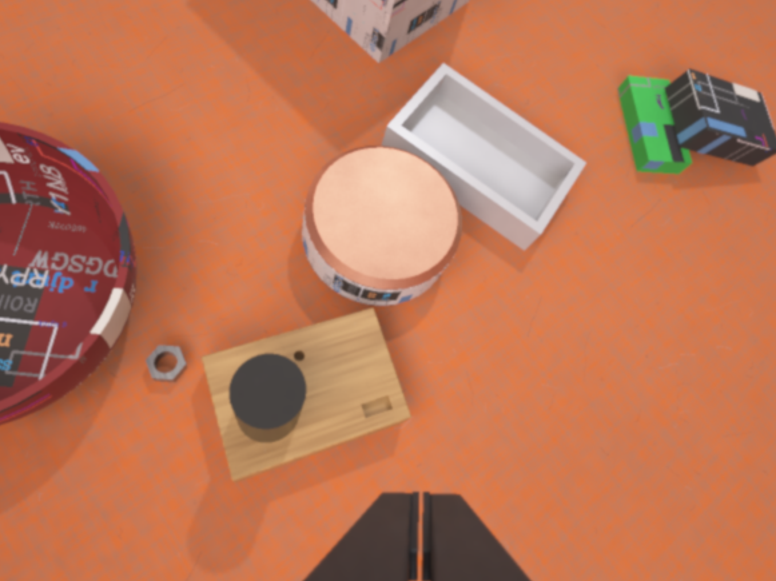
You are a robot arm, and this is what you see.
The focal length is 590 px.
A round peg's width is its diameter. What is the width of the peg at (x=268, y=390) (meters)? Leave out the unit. 0.03
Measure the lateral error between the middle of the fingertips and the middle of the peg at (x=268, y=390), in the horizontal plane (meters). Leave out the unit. 0.06
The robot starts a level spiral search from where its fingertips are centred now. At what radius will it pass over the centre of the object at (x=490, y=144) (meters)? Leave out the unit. 0.21
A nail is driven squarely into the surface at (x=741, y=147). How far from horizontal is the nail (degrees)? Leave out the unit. 1
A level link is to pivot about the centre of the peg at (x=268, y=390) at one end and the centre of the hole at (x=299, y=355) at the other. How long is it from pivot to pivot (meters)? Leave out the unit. 0.03
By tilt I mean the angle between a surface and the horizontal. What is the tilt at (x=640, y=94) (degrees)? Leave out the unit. 1
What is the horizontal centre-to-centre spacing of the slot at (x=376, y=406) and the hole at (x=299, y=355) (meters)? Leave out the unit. 0.04
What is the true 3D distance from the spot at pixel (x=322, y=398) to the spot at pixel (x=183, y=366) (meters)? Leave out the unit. 0.07
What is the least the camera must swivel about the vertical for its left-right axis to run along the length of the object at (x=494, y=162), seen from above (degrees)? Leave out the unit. 35
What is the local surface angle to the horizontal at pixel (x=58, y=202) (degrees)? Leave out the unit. 64
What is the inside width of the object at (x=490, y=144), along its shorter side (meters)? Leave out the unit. 0.05
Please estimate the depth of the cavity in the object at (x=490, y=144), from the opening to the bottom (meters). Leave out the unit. 0.02
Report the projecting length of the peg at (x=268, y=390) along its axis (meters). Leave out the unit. 0.05
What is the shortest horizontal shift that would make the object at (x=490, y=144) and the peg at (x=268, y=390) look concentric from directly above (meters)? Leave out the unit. 0.20
